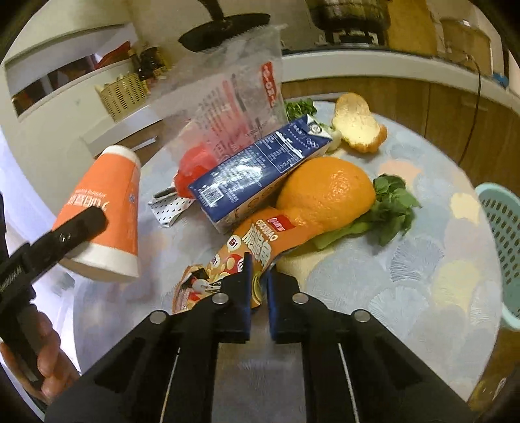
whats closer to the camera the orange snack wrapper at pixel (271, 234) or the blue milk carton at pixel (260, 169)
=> the orange snack wrapper
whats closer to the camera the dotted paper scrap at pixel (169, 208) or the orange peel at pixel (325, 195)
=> the orange peel
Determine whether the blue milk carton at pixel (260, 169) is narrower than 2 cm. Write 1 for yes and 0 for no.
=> 0
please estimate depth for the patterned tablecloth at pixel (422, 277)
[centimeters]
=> 11 cm
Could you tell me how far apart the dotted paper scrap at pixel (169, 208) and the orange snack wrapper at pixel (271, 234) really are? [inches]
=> 7 in
